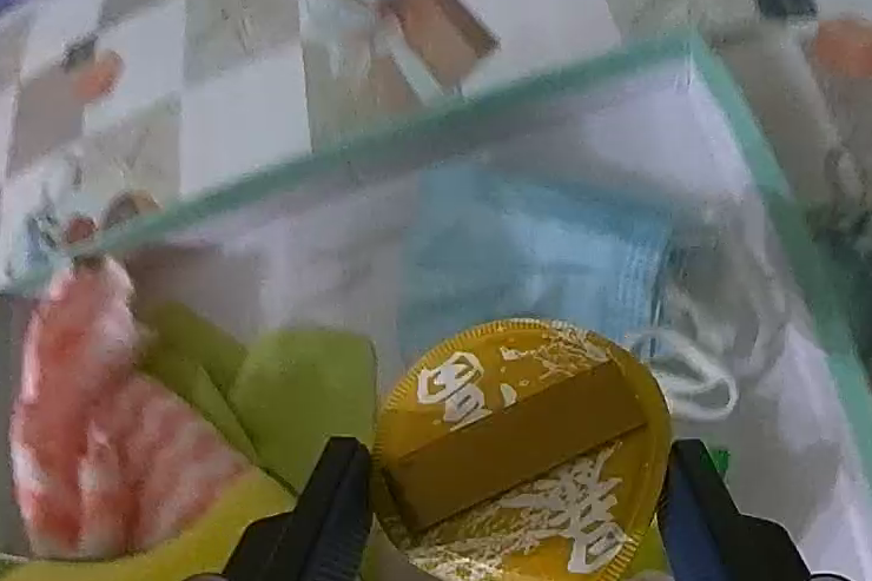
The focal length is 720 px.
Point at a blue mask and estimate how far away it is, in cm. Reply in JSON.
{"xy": [495, 244], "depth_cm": 21.4}
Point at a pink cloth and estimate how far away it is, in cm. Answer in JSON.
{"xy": [116, 462], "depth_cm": 18.9}
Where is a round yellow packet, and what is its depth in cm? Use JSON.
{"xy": [554, 542], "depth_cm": 11.0}
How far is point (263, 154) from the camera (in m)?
0.278
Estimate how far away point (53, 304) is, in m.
0.228
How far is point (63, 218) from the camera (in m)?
0.294
